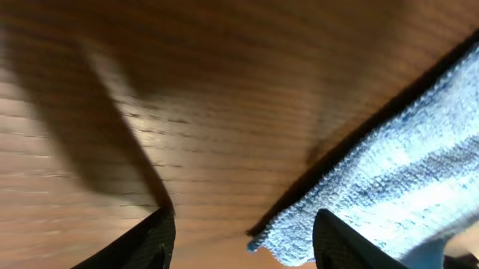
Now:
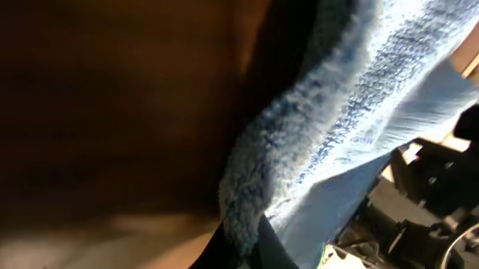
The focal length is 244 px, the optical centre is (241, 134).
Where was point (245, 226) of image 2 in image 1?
on the gripper
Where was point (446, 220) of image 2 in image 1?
out of view
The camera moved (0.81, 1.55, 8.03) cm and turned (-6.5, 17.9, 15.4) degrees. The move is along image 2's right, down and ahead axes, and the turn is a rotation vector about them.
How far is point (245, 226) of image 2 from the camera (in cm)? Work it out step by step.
In image 1: it moves with the camera, so can't triangulate
Depth by eye: about 7.6 cm
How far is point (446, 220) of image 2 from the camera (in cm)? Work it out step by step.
In image 1: out of view, so can't triangulate
Depth by eye: about 21.8 cm
